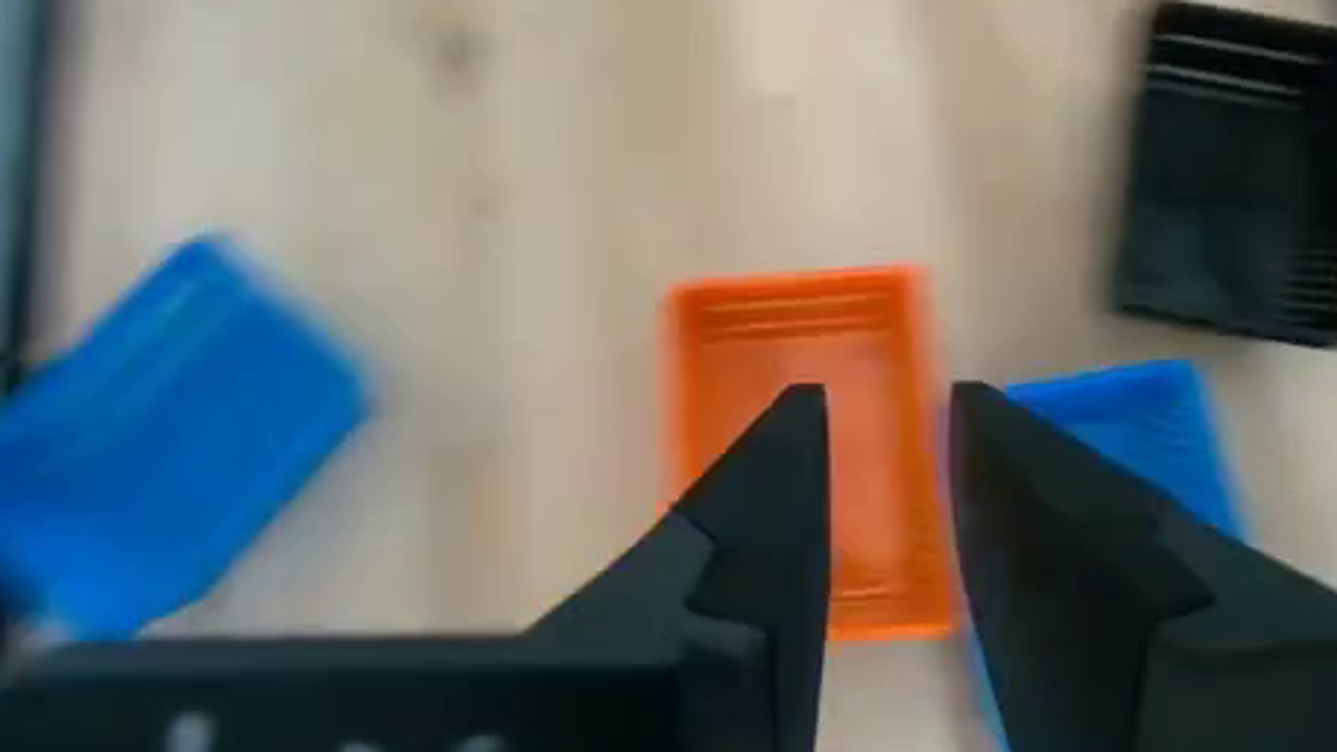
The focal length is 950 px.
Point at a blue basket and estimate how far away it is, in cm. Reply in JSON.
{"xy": [103, 498], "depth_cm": 45.8}
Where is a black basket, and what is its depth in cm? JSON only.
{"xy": [1241, 144], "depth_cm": 49.3}
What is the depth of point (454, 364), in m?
0.481
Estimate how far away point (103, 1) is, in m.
0.544
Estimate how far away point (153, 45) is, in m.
0.536
